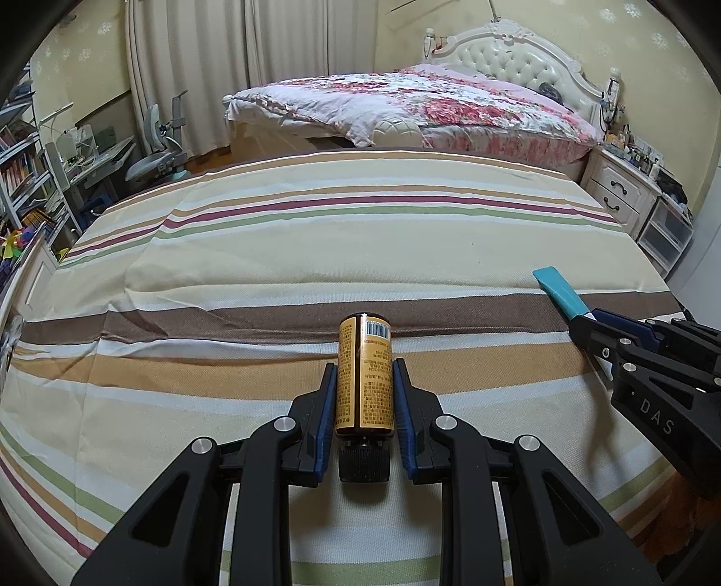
Question: Tell me the distance from the camera to the small brown bottle. (in m) Number only. If it isn't there, say "skip".
Answer: 0.102

Question: Let me know the depth of the spot at (505, 106). (in m) Number only.
Answer: 0.747

Question: striped cloth visible? Return a boolean.
Answer: true

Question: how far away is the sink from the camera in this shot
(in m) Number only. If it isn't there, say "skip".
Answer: skip

